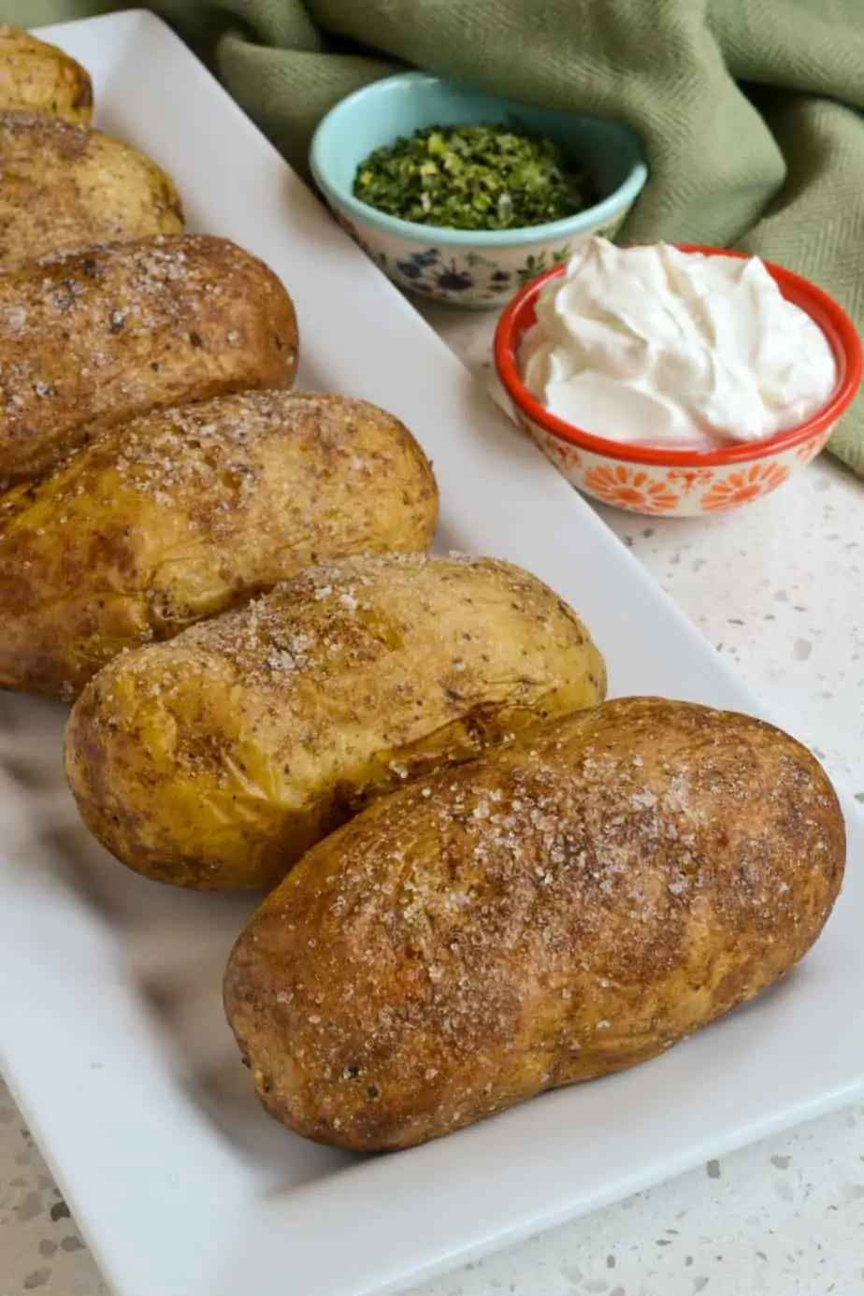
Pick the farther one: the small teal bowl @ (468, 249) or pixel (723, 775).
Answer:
small teal bowl @ (468, 249)
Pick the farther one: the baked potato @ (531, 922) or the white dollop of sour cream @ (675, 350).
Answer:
white dollop of sour cream
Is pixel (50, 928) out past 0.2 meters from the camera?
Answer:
yes
